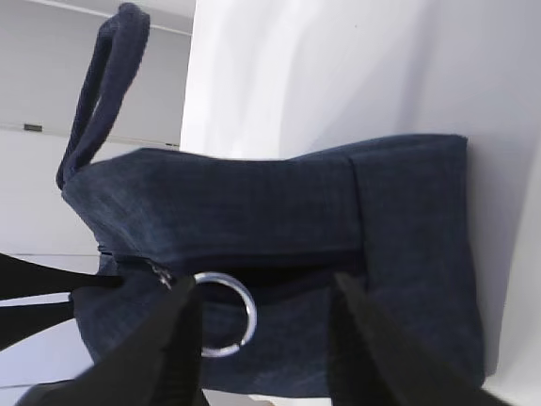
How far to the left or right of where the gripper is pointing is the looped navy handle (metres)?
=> left 0.072m
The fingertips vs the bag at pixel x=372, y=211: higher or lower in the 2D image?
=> lower
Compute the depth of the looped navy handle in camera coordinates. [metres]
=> 0.207m
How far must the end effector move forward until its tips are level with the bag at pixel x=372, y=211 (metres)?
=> 0.073m
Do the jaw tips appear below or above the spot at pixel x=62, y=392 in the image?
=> above
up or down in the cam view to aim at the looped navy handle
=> up
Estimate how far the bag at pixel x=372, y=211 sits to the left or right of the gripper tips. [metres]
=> right 0.048m
